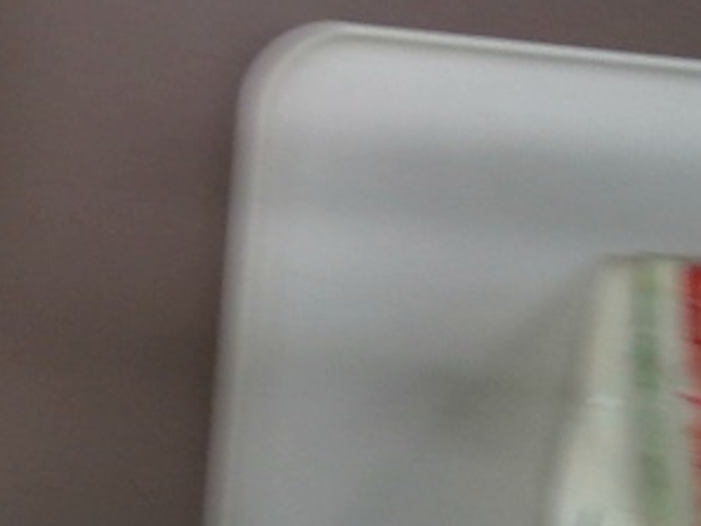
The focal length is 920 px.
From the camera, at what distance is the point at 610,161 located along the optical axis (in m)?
0.346

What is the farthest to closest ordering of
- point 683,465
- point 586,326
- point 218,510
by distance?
point 218,510
point 586,326
point 683,465

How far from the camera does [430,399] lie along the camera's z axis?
377 mm

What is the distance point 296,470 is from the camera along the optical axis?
1.281 ft

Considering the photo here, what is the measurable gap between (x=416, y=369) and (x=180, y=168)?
0.407 feet

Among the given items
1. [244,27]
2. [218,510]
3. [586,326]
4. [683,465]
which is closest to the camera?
[683,465]

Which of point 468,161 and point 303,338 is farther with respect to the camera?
point 303,338

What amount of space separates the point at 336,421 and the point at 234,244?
86 mm

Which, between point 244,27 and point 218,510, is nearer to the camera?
point 244,27

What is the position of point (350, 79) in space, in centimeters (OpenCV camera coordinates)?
(-0.1, -6.8, 34.2)

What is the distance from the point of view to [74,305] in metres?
0.377

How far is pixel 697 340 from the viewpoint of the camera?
0.336m

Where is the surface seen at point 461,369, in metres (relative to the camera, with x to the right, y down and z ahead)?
(0.044, 0.043, 0.373)

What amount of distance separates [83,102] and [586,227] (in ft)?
0.652

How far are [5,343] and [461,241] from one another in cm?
19.8

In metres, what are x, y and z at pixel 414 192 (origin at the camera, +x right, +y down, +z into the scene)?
(0.023, -0.027, 0.353)

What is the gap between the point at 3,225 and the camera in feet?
1.207

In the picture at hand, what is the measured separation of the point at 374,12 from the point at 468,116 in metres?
0.051

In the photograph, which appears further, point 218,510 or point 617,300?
point 218,510

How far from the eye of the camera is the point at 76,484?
40.2cm

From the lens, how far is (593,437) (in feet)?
1.101

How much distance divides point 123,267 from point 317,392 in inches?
3.75

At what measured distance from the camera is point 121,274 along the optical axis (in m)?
0.372
